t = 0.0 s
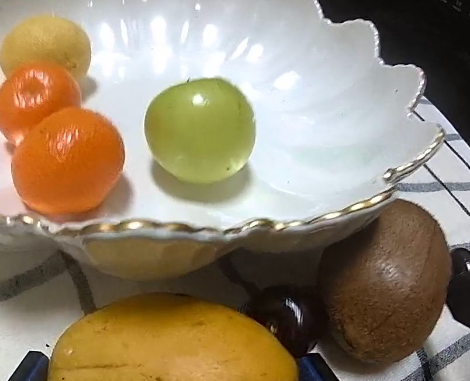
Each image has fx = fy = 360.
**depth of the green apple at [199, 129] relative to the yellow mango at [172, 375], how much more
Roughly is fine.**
approx. 6 centimeters

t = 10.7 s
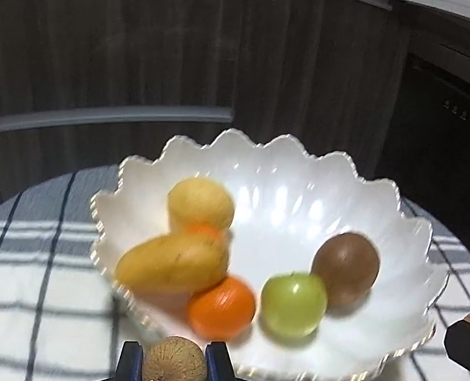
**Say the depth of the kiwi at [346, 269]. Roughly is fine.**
approx. 25 centimeters

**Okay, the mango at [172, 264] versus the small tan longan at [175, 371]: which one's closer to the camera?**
the small tan longan

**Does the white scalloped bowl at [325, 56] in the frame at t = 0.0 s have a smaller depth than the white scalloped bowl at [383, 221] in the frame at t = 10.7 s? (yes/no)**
yes

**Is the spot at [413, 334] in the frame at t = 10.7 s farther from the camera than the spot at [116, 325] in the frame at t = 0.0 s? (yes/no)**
yes

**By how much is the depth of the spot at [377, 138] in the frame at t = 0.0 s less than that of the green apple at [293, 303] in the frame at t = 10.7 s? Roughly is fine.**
6 centimeters

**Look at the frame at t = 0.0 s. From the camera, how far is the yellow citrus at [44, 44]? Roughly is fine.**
approx. 17 centimeters

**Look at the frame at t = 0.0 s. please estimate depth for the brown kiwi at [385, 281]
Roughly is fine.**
approx. 10 centimeters

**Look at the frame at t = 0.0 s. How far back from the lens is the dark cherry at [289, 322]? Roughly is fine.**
approx. 11 centimeters

